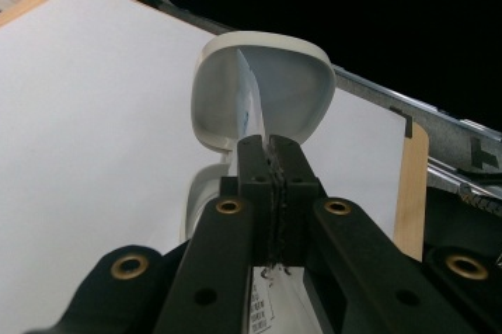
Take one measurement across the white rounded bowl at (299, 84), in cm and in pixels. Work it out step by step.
Real span ~ 7.4 cm
Edges: (192, 91), (334, 91)
Apparent span = 334 - 192 = 142 px
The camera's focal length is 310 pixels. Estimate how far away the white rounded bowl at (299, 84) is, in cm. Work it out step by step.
Distance from the camera = focal length * real span / apparent span = 310 * 7.4 / 142 = 16.2 cm
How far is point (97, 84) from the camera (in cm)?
34.2
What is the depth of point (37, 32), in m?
0.37
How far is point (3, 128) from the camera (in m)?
0.29
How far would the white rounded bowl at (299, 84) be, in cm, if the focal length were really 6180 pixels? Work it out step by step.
Distance from the camera = focal length * real span / apparent span = 6180 * 7.4 / 142 = 322.1 cm
